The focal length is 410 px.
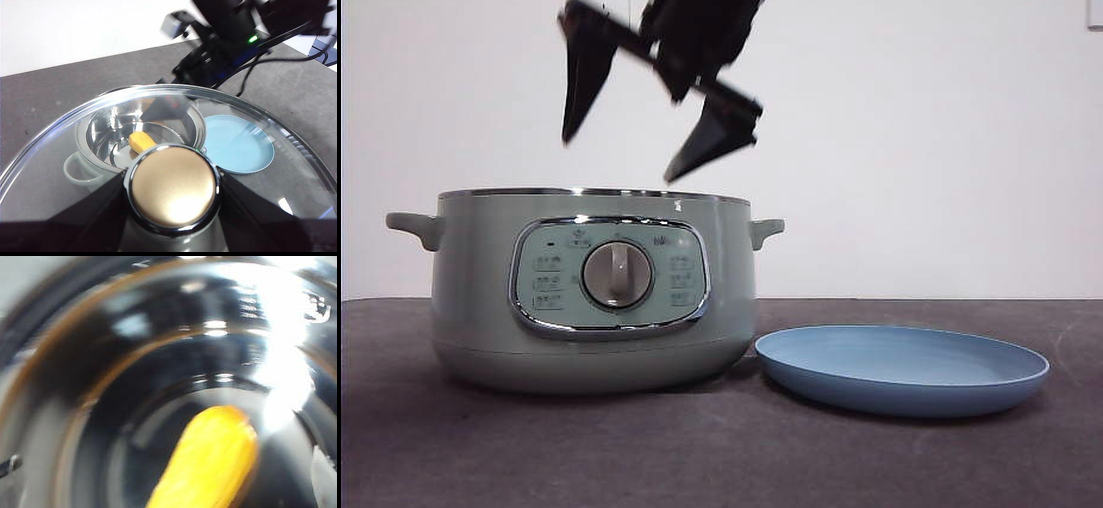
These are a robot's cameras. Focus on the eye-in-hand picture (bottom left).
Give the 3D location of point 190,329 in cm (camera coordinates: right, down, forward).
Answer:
(1.3, -3.1, 24.3)

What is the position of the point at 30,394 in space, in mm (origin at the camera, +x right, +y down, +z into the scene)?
(-71, 6, 214)

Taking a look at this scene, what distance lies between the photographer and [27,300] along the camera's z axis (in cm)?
20.5

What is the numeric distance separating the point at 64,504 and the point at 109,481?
0.031 m

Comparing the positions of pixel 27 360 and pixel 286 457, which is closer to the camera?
pixel 27 360

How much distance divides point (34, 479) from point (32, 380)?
0.052 meters

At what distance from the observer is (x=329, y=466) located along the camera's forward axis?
12.2 centimetres

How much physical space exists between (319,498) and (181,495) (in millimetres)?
89

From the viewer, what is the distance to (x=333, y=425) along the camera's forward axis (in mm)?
228

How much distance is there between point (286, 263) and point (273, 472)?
0.121 metres

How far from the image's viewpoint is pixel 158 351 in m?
0.250

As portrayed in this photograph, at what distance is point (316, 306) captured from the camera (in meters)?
0.199

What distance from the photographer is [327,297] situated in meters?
0.191

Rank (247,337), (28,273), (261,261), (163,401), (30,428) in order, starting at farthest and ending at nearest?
(28,273), (163,401), (247,337), (30,428), (261,261)

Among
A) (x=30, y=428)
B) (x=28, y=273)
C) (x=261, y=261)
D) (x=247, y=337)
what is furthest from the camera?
(x=28, y=273)

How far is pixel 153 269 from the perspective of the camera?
0.209 metres

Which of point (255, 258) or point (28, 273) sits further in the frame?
point (28, 273)

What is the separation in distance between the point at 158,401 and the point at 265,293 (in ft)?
0.313

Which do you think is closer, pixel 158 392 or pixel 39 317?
pixel 39 317

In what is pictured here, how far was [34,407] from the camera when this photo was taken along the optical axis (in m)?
0.216

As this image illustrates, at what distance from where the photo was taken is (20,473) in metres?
0.124

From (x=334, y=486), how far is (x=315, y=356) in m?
0.119

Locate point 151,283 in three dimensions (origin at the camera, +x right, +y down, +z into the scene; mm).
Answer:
(-9, -51, 214)
